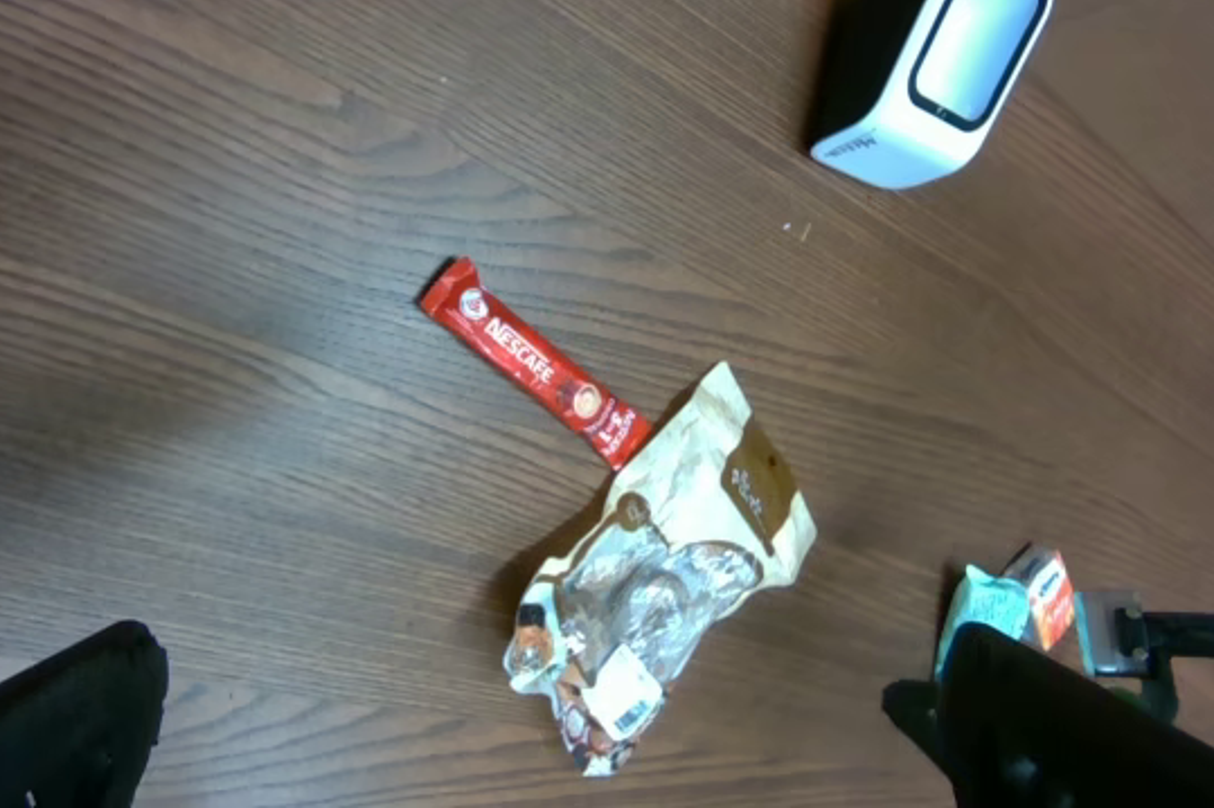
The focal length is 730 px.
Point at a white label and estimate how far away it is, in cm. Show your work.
Pixel: (625, 694)
Edges: (598, 720), (647, 671)
Apparent size = √((647 − 598)² + (720 − 671)²) = 69 px
True size ≈ 3.9 cm
Distance = focal length × true size / apparent size = 730 × 3.9 / 69 = 41.3 cm
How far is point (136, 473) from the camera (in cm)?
32.0
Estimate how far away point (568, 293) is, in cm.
40.1
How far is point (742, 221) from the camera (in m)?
0.446
